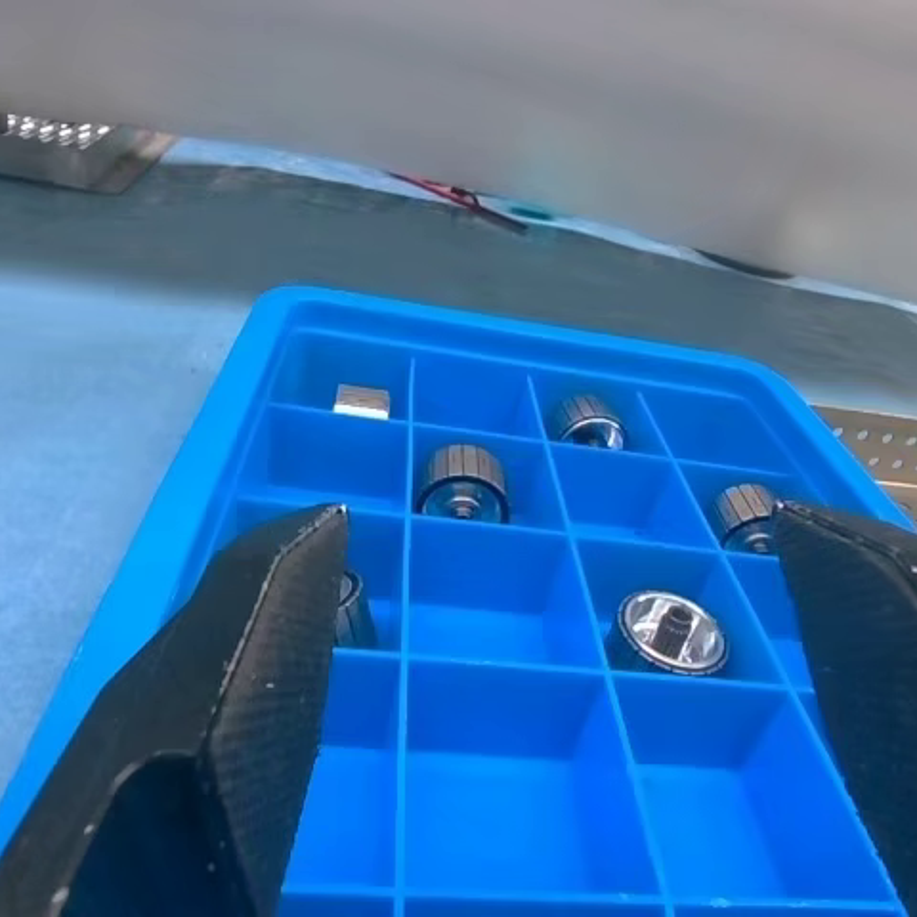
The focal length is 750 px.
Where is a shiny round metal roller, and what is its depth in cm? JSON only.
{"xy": [463, 486], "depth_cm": 26.3}
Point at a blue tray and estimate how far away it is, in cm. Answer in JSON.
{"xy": [505, 774], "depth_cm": 20.0}
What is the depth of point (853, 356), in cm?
56.4
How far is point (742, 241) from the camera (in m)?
0.678
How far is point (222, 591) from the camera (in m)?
0.074
